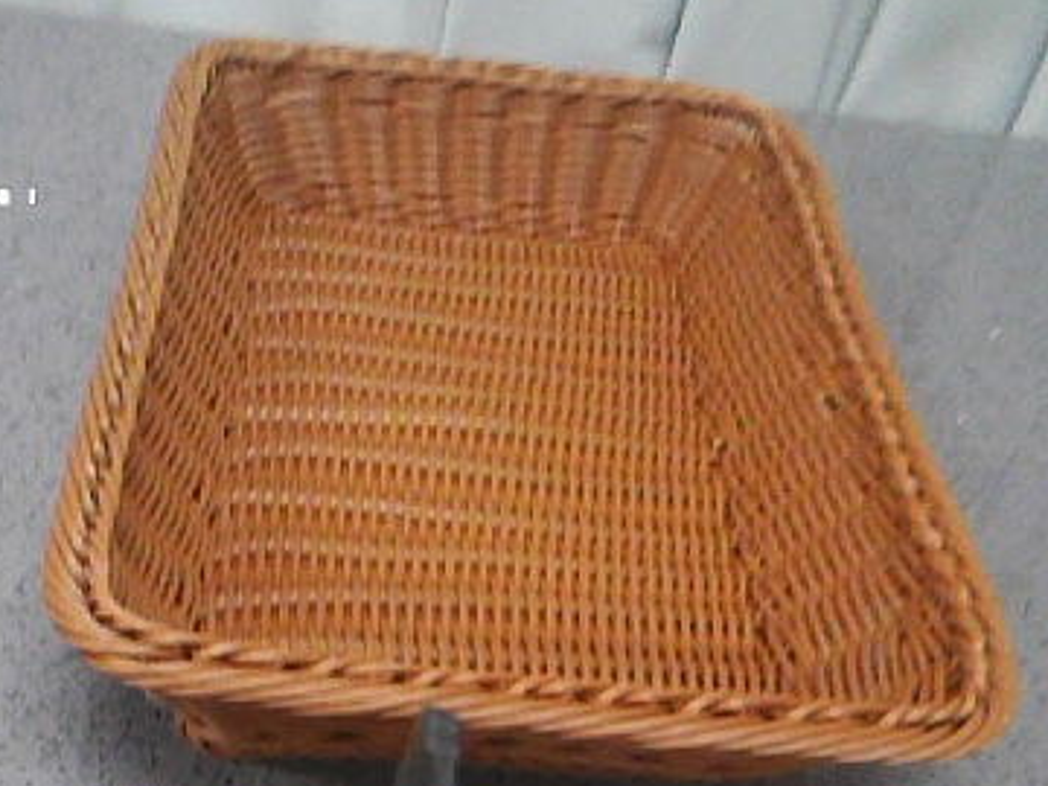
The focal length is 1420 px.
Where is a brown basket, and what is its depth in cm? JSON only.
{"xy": [499, 411], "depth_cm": 49.2}
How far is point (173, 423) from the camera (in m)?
0.426
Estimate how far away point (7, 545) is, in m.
0.433
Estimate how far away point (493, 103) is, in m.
0.557
